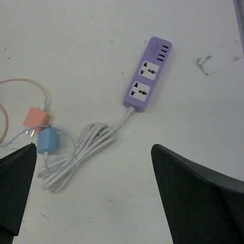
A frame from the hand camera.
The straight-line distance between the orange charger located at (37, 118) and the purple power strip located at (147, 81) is 23.6 centimetres.
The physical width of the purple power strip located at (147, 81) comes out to 4.8 centimetres.
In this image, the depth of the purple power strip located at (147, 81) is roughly 40.2 centimetres.
